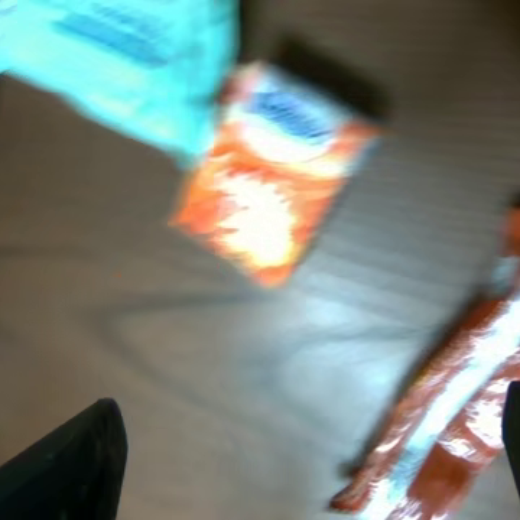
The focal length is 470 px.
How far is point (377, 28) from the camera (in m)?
0.18
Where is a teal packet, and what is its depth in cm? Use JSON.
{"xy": [135, 57], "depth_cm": 18.4}
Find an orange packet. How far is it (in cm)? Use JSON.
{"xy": [269, 178], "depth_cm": 17.5}
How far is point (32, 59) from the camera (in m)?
0.20
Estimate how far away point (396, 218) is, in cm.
19.5
